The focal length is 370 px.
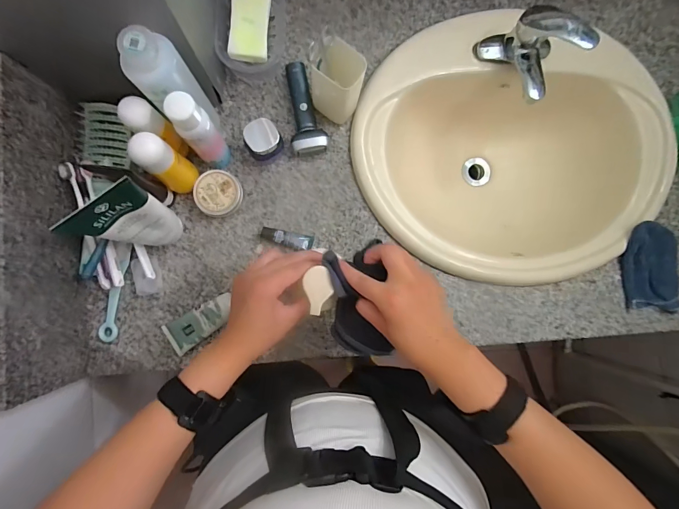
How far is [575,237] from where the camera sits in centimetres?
65.1

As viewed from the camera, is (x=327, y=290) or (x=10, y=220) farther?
(x=10, y=220)

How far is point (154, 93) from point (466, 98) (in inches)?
19.91

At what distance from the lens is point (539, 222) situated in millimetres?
694

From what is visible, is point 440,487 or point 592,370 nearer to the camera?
point 440,487

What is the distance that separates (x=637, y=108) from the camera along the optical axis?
60.5 cm

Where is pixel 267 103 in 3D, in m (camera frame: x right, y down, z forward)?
(-0.115, -0.243, 0.597)

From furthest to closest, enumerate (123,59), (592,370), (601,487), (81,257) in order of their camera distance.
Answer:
1. (592,370)
2. (81,257)
3. (123,59)
4. (601,487)

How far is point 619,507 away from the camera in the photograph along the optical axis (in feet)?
1.009

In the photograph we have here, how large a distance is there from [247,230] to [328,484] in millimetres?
381

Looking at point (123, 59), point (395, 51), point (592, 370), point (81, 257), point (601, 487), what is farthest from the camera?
point (592, 370)

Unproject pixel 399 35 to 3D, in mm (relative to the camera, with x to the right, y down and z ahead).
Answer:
(98, -362, 616)

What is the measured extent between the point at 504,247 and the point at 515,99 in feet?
0.895

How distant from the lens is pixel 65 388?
502 millimetres

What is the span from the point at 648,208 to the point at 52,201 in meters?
0.899

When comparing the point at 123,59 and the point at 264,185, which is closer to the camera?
the point at 123,59

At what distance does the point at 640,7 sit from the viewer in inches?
24.72

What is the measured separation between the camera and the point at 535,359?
1.360 meters

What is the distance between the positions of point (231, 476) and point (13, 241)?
367 millimetres

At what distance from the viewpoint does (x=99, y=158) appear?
0.544 m

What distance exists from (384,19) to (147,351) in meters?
0.651

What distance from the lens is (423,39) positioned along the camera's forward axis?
61.4cm

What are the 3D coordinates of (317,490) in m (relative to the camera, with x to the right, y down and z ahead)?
(-0.019, 0.203, 0.320)
